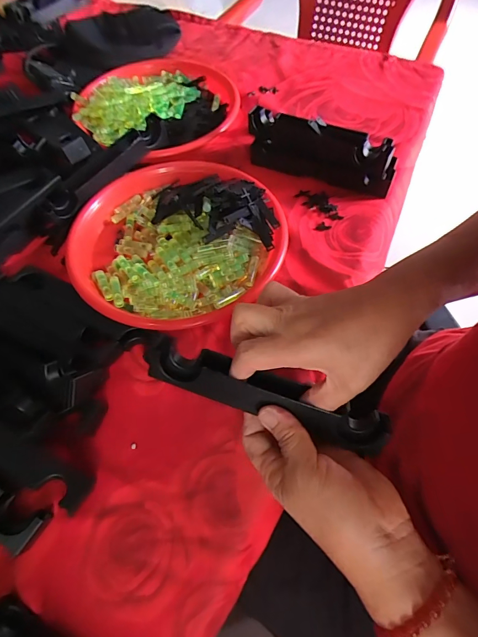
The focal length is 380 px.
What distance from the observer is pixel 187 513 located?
322 mm

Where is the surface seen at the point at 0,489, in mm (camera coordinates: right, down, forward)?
(-197, 141, 311)

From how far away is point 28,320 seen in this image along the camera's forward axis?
15.59 inches

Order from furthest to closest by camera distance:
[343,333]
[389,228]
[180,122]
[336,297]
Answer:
[180,122], [389,228], [336,297], [343,333]

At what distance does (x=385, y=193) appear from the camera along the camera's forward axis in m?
0.493

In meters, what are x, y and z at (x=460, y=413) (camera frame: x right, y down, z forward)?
(0.176, 0.075, 0.300)

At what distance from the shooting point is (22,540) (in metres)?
0.299

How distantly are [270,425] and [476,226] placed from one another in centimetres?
24.4

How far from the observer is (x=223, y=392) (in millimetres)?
297

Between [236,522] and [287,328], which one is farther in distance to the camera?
[236,522]

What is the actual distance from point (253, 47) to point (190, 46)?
0.401ft

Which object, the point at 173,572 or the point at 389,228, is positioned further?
the point at 389,228

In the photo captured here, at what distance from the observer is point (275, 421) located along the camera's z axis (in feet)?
0.940

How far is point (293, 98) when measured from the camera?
63.8 centimetres

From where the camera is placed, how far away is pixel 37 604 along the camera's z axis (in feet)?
0.971

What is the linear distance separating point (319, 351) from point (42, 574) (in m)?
0.287

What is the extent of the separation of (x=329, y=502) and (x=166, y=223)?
0.354 meters

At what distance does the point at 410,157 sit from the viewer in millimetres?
551

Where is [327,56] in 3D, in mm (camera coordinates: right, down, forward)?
(166, -492, 708)

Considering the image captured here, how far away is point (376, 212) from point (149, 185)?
0.306 metres

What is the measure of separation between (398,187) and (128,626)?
0.574 metres

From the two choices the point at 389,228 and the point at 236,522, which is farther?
the point at 389,228

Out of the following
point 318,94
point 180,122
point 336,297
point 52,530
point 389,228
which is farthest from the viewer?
point 318,94
